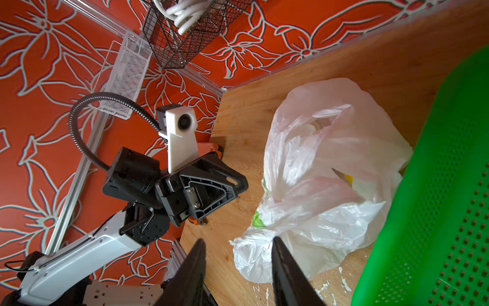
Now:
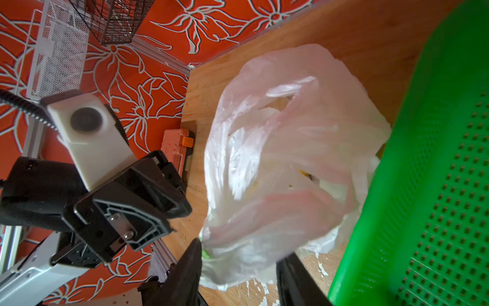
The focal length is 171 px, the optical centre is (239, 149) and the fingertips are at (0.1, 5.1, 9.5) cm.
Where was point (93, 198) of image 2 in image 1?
[179, 173]
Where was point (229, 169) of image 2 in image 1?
[285, 164]
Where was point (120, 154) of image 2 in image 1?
[192, 149]
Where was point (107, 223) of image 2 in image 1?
[183, 195]
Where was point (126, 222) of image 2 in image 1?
[195, 196]
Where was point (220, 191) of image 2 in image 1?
[275, 180]
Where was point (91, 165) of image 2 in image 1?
[177, 153]
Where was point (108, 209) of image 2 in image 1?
[190, 182]
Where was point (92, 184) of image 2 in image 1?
[173, 167]
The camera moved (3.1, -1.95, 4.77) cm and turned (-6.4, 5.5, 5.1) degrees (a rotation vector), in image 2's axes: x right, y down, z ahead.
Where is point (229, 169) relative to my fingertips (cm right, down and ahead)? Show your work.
Same point in image 1: (285, 164)
Lens distortion: small
With the camera's turn undone = (285, 164) rotated by (6.4, -5.5, -5.1) degrees = (268, 141)
Shift in x = 268 - 229 = 39 px
Pixels from centre = 268 - 239 = 29 px
Depth = (focal length * move right - pixels from centre * move ahead) / shift = (171 * 3.1 - 29 * 4.77) / 39 = (530.1 - 138.33) / 39 = 391.77 / 39 = 10.0 cm
Right of the camera = (x - centre x) * depth / focal length = (229 - 239) * 10.0 / 171 = -0.6 cm
Down from the camera = (y - centre y) * depth / focal length = (169 - 149) * 10.0 / 171 = 1.2 cm
Offset = (right, down, depth) - fingertips = (-0.6, 1.2, 10.0) - (0.1, 5.1, 9.5) = (-0.7, -3.9, 0.5) cm
Between the fingers? no
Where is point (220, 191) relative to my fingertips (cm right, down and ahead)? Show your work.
Same point in image 1: (275, 180)
Lens distortion: small
With the camera's turn undone = (275, 180) rotated by (6.4, -5.5, -5.1) degrees = (259, 158)
Shift in x = 259 - 220 = 39 px
Pixels from centre = 259 - 239 = 20 px
Depth = (focal length * move right - pixels from centre * move ahead) / shift = (171 * 3.1 - 20 * 4.77) / 39 = (530.1 - 95.4) / 39 = 434.7 / 39 = 11.1 cm
Right of the camera ~ -1.2 cm
Down from the camera ~ 2.6 cm
Offset = (right, down, depth) - fingertips = (-1.2, 2.6, 11.1) - (0.1, 5.1, 9.5) = (-1.3, -2.5, 1.6) cm
Between the fingers? no
